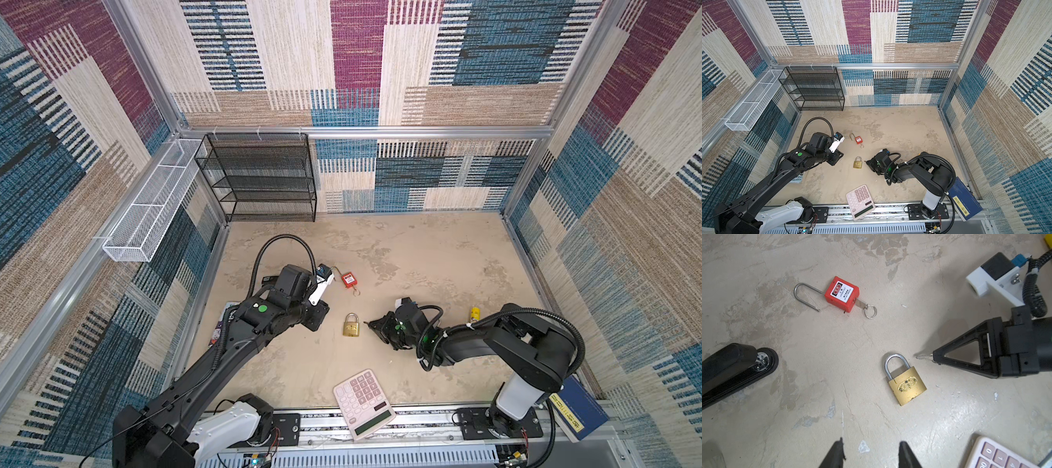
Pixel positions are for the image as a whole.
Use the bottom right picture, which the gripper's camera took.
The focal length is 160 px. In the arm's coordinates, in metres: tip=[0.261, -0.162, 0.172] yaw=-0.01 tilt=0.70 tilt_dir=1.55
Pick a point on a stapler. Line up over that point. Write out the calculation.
Stapler: pixel (716, 378)
Going straight down, the gripper lands at: (868, 419)
Error right in the picture ≈ -0.194 m
Error up in the picture ≈ 0.053 m
Picture right, in the arm's axes = (cos(yaw), sin(yaw)) = (cos(-0.01), sin(-0.01)) = (1.000, -0.010)
Picture up, in the arm's axes = (-sin(yaw), cos(yaw)) = (0.010, 1.000)
Move = error right * picture right + error up * picture up = -0.194 * (1.000, -0.010) + 0.053 * (0.010, 1.000) = (-0.193, 0.055) m
New position = tip + move = (0.261, -0.162) + (-0.193, 0.055) = (0.068, -0.107) m
Length of the move = sqrt((-0.193)^2 + 0.055^2) = 0.201 m
Lined up already (within 0.02 m)? 0.201 >= 0.02, so no
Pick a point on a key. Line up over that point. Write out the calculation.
Key: pixel (922, 356)
Going straight down, the gripper lands at: (868, 419)
Error right in the picture ≈ 0.091 m
Error up in the picture ≈ 0.093 m
Picture right, in the arm's axes = (cos(yaw), sin(yaw)) = (cos(-0.01), sin(-0.01)) = (1.000, -0.010)
Picture up, in the arm's axes = (-sin(yaw), cos(yaw)) = (0.010, 1.000)
Move = error right * picture right + error up * picture up = 0.091 * (1.000, -0.010) + 0.093 * (0.010, 1.000) = (0.092, 0.092) m
New position = tip + move = (0.261, -0.162) + (0.092, 0.092) = (0.353, -0.070) m
Length of the move = sqrt(0.092^2 + 0.092^2) = 0.130 m
Lined up already (within 0.02 m)? 0.130 >= 0.02, so no
